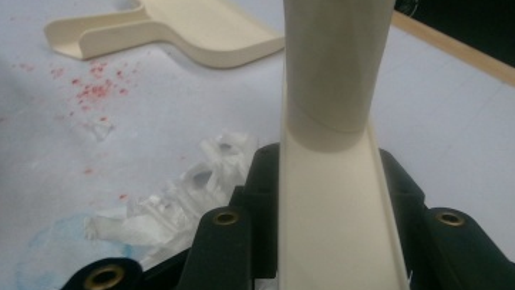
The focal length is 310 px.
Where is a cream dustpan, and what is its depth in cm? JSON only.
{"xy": [189, 19], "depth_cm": 31.8}
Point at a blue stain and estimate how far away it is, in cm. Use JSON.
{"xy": [60, 252], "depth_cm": 15.0}
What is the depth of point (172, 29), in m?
0.26
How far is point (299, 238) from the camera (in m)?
0.07
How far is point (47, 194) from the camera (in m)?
0.17
